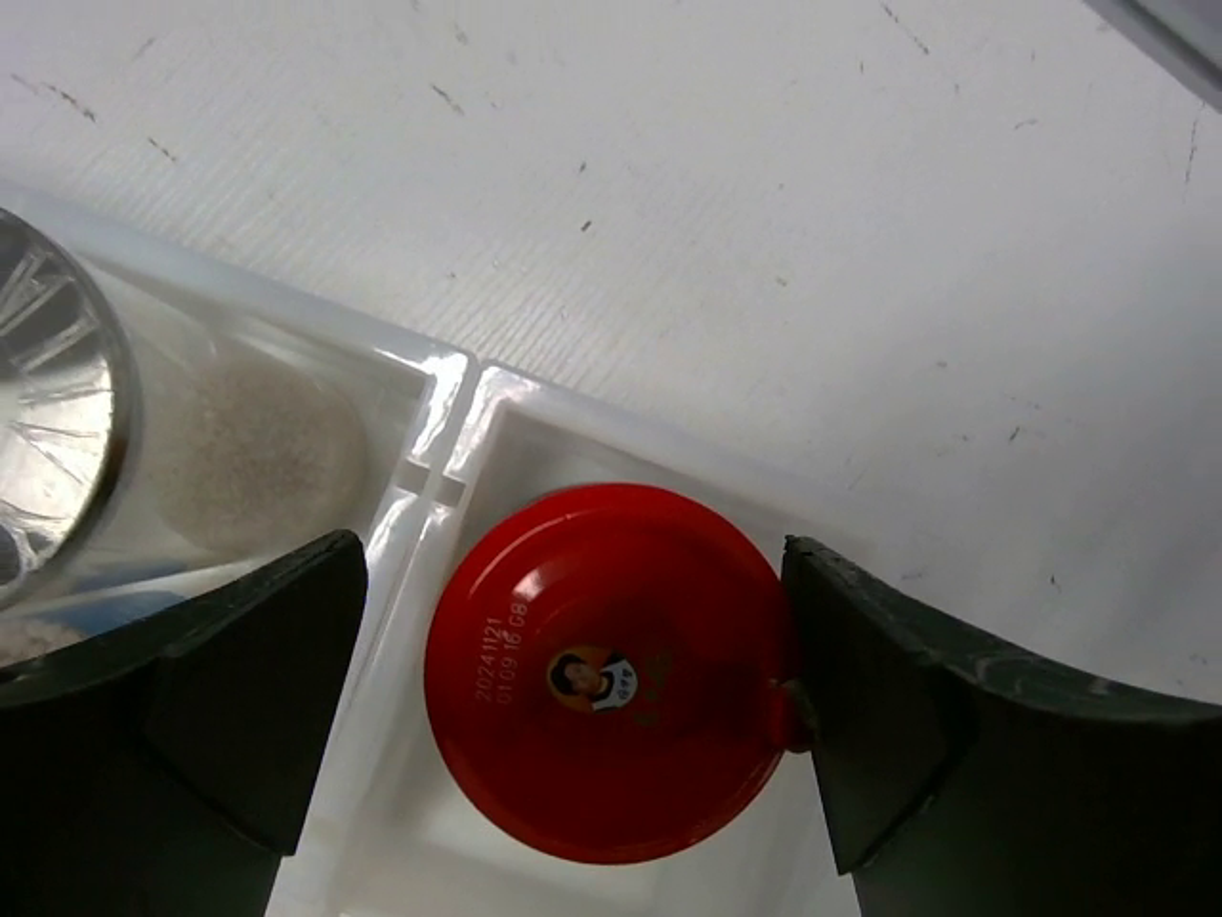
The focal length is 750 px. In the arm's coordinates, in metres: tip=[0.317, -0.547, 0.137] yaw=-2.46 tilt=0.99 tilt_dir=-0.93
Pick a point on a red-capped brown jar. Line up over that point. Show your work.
Red-capped brown jar: at (608, 669)
Going straight down, the gripper lands at: (569, 550)
Gap right in the picture ≈ 0.006 m
Gap up in the picture ≈ -0.019 m
Picture right, in the arm's axes = (cos(yaw), sin(yaw)) = (cos(-2.46), sin(-2.46)) = (-0.777, -0.630)
Picture up, in the arm's axes = (-sin(yaw), cos(yaw)) = (0.630, -0.777)
Move = gap right * picture right + gap up * picture up = 0.006 * (-0.777, -0.630) + (-0.019) * (0.630, -0.777) = (-0.017, 0.011) m
Target = tip + move = (0.317, -0.547) + (-0.017, 0.011) = (0.300, -0.536) m
Length of the move = sqrt((-0.017)^2 + 0.011^2) = 0.02025 m
Already lined up (within 0.02 m)? 0.02025 >= 0.02, so no
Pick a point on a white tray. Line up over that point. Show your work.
White tray: at (445, 455)
Going straight down, the gripper lands at: (569, 550)
Gap right in the picture ≈ -0.030 m
Gap up in the picture ≈ 0.023 m
Picture right, in the arm's axes = (cos(yaw), sin(yaw)) = (cos(-2.46), sin(-2.46)) = (-0.777, -0.630)
Picture up, in the arm's axes = (-sin(yaw), cos(yaw)) = (0.630, -0.777)
Move = gap right * picture right + gap up * picture up = -0.030 * (-0.777, -0.630) + 0.023 * (0.630, -0.777) = (0.038, 0.001) m
Target = tip + move = (0.317, -0.547) + (0.038, 0.001) = (0.355, -0.546) m
Length of the move = sqrt(0.038^2 + 0.001^2) = 0.038 m
Already lined up (within 0.02 m)? 0.038 >= 0.02, so no
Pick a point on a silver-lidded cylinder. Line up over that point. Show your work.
Silver-lidded cylinder: at (48, 411)
Going straight down, the gripper lands at: (569, 550)
Gap right in the picture ≈ -0.078 m
Gap up in the picture ≈ 0.021 m
Picture right, in the arm's axes = (cos(yaw), sin(yaw)) = (cos(-2.46), sin(-2.46)) = (-0.777, -0.630)
Picture up, in the arm's axes = (-sin(yaw), cos(yaw)) = (0.630, -0.777)
Move = gap right * picture right + gap up * picture up = -0.078 * (-0.777, -0.630) + 0.021 * (0.630, -0.777) = (0.074, 0.033) m
Target = tip + move = (0.317, -0.547) + (0.074, 0.033) = (0.391, -0.514) m
Length of the move = sqrt(0.074^2 + 0.033^2) = 0.081 m
Already lined up (within 0.02 m)? 0.081 >= 0.02, so no
